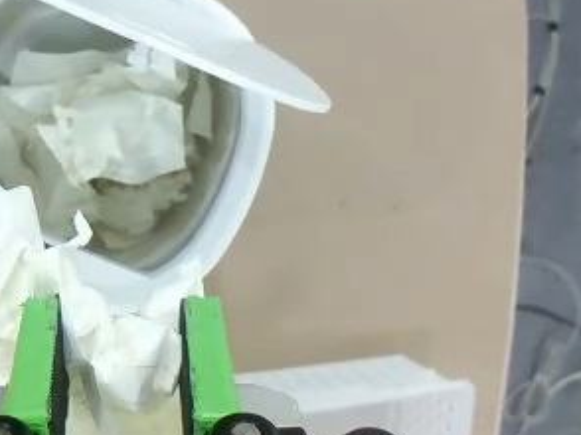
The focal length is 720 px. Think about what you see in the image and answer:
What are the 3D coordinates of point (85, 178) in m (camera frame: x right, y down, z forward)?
(-0.083, -0.015, 0.286)

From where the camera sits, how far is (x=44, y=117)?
28.4 cm

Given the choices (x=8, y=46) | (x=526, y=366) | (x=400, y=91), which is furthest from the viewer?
(x=526, y=366)

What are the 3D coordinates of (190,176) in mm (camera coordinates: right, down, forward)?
(-42, -17, 302)

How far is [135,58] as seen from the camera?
0.290m

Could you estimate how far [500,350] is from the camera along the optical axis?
0.482 m

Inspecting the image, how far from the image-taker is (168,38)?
6.51 inches

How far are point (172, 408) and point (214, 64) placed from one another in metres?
0.077

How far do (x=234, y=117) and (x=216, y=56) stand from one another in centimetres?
11.2

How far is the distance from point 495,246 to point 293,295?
0.461 feet

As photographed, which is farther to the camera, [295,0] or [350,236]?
[350,236]

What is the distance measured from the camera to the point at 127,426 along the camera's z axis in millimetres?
149

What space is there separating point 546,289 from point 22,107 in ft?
4.789

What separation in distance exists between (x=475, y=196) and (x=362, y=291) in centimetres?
9.5

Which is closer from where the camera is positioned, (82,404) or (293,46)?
(82,404)

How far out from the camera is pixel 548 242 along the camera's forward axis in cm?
153.2

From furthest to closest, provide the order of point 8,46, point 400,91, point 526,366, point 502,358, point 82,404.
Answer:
point 526,366, point 502,358, point 400,91, point 8,46, point 82,404

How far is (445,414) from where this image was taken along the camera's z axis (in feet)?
1.283

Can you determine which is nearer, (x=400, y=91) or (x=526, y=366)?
(x=400, y=91)

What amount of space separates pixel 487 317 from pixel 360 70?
7.35 inches

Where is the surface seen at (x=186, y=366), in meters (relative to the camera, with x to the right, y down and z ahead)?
(-0.018, 0.027, 0.129)

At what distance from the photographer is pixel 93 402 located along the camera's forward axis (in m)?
0.147

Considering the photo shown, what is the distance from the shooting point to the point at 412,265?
17.72 inches
